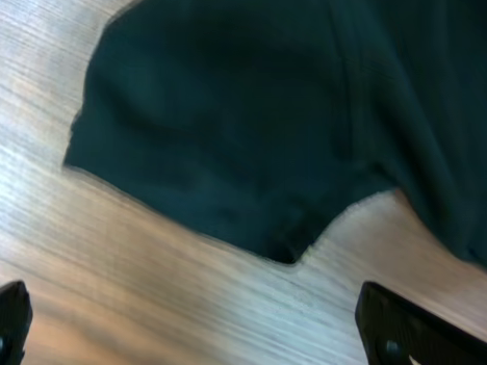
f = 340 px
(1) Would you say the black garment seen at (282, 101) is left or right of the gripper?
Solution: right
(2) How far in front of the tool tip does the black garment sit along the tool axis, ignoring sideways offset?
Solution: 99 millimeters
(3) As the gripper's camera sees it, which way, up or down, to aim at the black garment?
Solution: up
